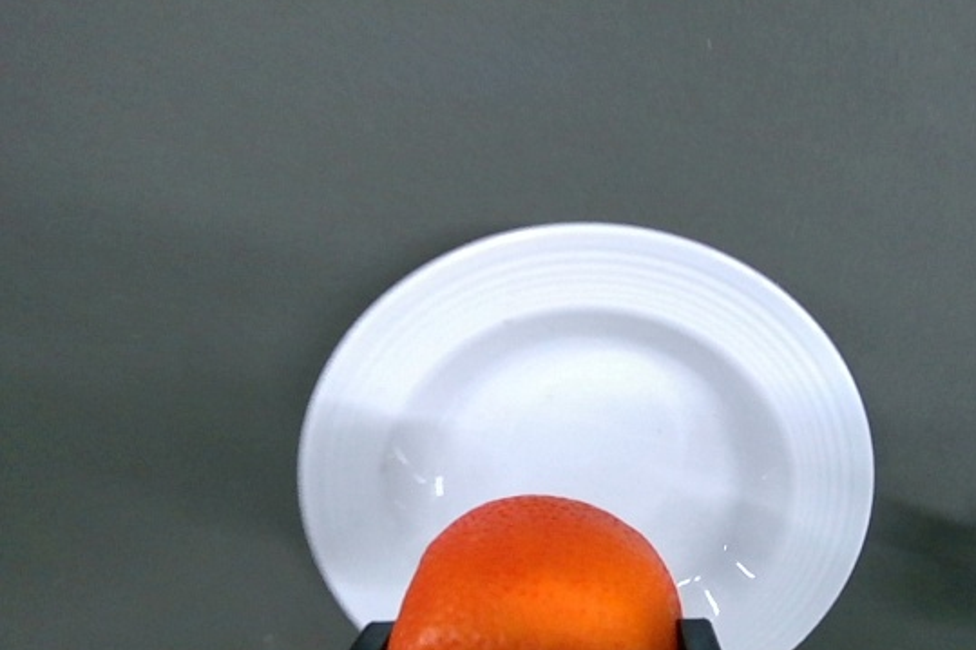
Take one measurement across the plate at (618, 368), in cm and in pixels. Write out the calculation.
Physical size ≈ 20.9 cm
Opposite edges: (312, 398), (871, 483)
Apparent size = √((871 - 312)² + (483 - 398)²) = 565 px
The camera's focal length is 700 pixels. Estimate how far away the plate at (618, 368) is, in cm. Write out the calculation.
Distance = focal length × physical size / apparent size = 700 × 20.9 / 565 = 25.9 cm
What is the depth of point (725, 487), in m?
0.287
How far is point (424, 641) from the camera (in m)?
0.138
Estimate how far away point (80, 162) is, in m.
0.252
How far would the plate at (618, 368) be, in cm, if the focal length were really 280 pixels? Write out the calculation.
Distance = focal length × physical size / apparent size = 280 × 20.9 / 565 = 10.4 cm
